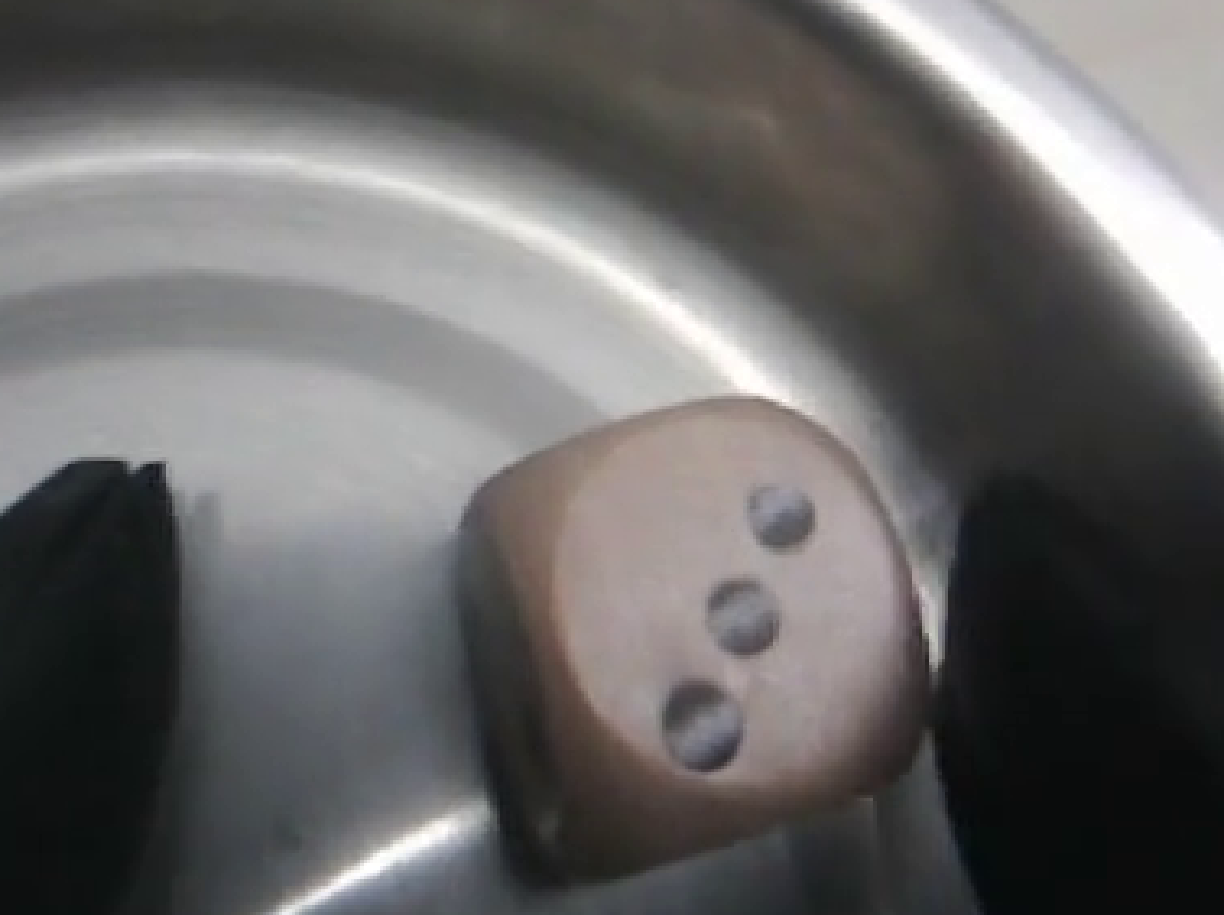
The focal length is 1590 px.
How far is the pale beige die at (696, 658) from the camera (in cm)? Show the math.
Physical size ≈ 2.9 cm
Opposite edges: (627, 419), (748, 836)
Size in the image = sqrt((748 - 627)^2 + (836 - 419)^2) = 434 px
Depth = focal length * physical size / size in the image = 1590 * 2.9 / 434 = 10.6 cm
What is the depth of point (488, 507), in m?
0.122
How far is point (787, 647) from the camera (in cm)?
11.1
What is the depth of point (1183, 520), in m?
0.118
